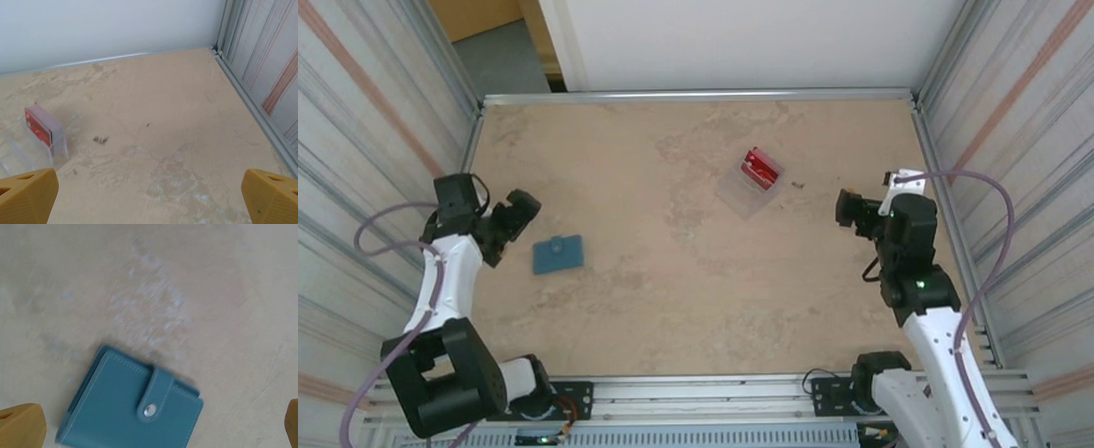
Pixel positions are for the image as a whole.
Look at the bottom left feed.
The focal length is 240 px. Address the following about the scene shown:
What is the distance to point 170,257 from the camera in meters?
0.215

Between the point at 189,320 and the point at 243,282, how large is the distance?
8.0cm

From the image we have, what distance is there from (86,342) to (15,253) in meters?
0.079

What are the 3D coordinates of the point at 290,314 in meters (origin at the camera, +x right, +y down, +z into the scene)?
(0.176, -0.026, 0.290)

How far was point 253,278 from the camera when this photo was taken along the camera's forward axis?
259 millimetres

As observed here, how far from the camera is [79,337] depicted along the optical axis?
18.9cm

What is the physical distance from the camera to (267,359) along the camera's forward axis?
0.279 meters

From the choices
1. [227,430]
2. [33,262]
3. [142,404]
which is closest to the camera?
[33,262]

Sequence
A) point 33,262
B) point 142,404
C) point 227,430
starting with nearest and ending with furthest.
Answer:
1. point 33,262
2. point 142,404
3. point 227,430

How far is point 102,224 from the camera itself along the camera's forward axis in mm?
187

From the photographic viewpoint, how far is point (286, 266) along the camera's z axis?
28.0 cm

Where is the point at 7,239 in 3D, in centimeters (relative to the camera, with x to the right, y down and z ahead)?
(-9.5, -6.5, 16.3)

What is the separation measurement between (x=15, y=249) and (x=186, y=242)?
14.0 centimetres

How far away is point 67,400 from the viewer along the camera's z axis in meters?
0.190

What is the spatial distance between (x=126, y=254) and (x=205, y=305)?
90 millimetres

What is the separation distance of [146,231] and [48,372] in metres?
0.137

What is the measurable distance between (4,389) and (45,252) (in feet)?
0.326

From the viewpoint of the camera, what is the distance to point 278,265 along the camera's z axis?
274 millimetres

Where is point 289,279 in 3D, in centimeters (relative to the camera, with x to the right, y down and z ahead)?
(17.2, -6.9, 28.4)

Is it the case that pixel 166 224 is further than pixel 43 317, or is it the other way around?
pixel 166 224

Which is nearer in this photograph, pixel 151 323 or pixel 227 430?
pixel 151 323

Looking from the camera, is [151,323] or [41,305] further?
[151,323]

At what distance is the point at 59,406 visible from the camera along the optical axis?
18.8cm
